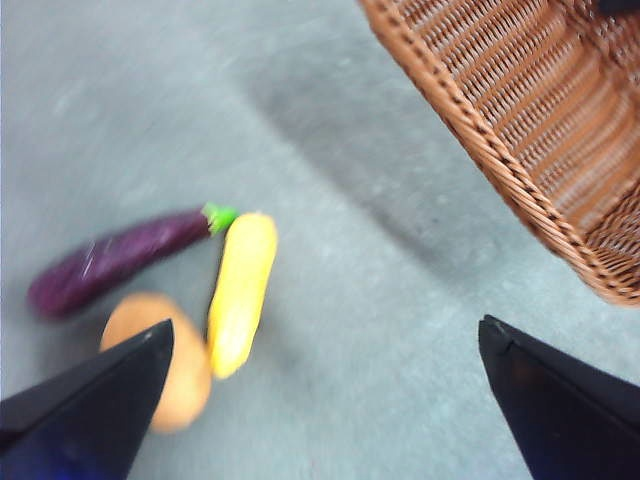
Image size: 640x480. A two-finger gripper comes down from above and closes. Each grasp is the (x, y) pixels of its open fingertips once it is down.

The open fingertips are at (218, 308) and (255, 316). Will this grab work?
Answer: No

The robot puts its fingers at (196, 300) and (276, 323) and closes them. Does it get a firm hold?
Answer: Yes

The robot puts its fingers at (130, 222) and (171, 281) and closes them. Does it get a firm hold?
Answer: Yes

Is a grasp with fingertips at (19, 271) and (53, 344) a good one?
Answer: No

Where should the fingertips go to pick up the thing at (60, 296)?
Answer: [[126, 222], [170, 284]]

